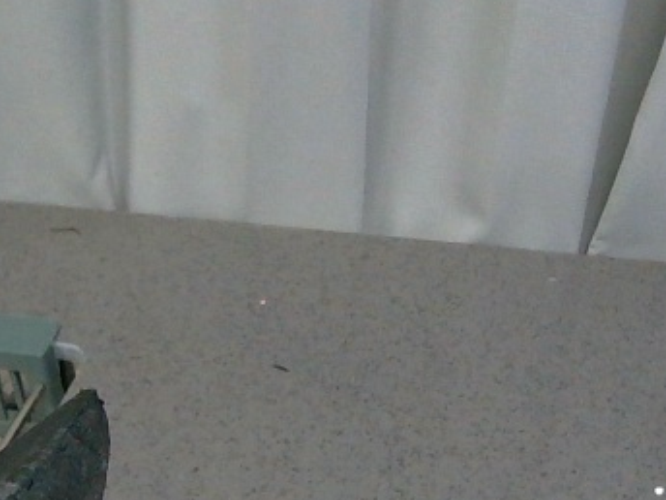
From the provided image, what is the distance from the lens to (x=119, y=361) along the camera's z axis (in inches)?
20.07

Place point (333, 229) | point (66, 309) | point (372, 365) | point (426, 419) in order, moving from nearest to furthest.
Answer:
point (426, 419) < point (372, 365) < point (66, 309) < point (333, 229)

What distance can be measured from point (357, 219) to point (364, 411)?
0.217 metres

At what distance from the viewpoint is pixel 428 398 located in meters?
0.488

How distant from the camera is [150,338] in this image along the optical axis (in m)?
0.530

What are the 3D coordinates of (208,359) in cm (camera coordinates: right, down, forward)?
(-8.3, 7.3, 51.4)

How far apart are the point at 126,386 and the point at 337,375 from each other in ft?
0.441

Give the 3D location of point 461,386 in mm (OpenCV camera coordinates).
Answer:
(84, 89, 500)

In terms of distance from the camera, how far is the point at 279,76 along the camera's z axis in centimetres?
59.4

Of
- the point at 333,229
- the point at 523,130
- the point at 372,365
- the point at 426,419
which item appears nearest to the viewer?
the point at 426,419

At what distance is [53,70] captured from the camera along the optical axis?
61.4cm

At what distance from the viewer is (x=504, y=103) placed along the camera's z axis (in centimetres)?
58.9

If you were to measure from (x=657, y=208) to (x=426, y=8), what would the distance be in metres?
0.245

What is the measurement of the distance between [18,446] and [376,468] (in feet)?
1.218

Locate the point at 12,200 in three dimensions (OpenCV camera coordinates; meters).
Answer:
(-0.277, -0.042, 0.676)

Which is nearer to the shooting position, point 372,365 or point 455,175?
point 372,365

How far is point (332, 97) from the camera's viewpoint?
1.964 feet

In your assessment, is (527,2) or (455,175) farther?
(455,175)

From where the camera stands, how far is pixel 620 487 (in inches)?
17.05

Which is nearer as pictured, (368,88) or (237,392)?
(237,392)

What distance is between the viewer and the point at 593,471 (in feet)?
1.449

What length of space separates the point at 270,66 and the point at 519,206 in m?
0.229

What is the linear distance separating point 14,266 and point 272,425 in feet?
0.861
